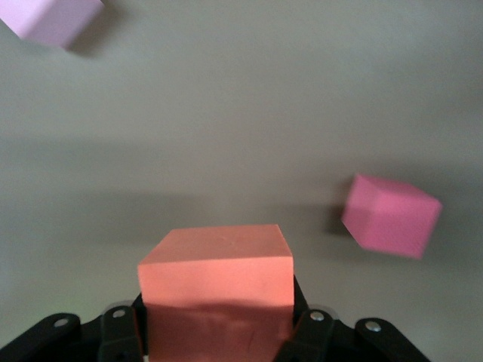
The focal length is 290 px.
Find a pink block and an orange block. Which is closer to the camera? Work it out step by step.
Pink block: pixel (389, 216), depth: about 27.3 cm
Orange block: pixel (216, 284), depth: about 11.6 cm
Compare the depths: 11.6 < 27.3
Closer: orange block
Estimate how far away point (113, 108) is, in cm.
30.7
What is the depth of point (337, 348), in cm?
10.2
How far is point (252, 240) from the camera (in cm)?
14.0
